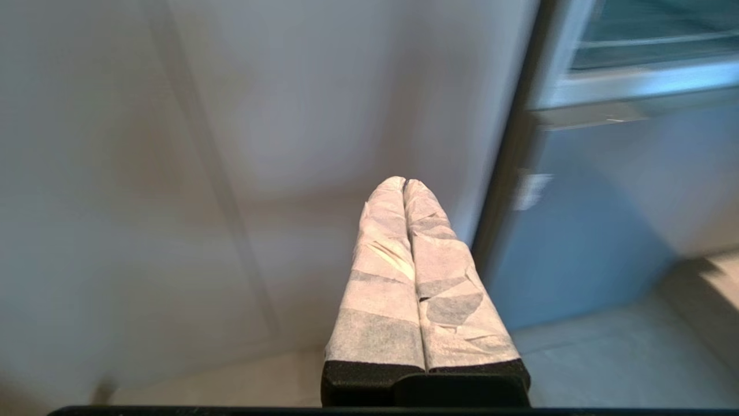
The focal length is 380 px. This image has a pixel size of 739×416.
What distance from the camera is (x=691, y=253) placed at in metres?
1.336

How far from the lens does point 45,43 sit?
46.3 centimetres

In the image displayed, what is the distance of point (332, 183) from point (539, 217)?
0.459m

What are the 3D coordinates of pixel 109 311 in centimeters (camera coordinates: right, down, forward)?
(-58.2, 22.4, 84.3)

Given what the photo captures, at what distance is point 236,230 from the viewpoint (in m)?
0.758

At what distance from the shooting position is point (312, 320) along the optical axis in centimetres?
108.3

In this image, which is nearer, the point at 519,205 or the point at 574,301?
the point at 519,205

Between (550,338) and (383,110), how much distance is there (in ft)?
3.338

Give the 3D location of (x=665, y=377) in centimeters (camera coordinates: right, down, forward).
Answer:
(92.1, 51.4, 115.9)

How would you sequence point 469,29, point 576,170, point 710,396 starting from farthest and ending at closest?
point 710,396, point 576,170, point 469,29

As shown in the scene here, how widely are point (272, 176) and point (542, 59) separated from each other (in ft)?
1.678

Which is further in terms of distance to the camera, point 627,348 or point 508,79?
point 627,348

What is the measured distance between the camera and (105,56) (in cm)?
48.6

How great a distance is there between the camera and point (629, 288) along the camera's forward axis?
4.024ft

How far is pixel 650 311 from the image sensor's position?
1.311 metres

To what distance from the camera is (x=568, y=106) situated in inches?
27.81

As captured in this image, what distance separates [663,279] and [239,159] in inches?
61.43

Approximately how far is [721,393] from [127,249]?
1.644m

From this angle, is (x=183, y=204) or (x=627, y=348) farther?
(x=627, y=348)

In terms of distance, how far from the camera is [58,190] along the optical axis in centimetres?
60.4

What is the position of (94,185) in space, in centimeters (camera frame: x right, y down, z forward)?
(-44.6, -4.3, 61.2)

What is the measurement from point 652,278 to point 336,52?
1.248 meters

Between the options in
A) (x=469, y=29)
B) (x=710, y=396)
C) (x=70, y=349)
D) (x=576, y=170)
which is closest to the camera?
(x=469, y=29)
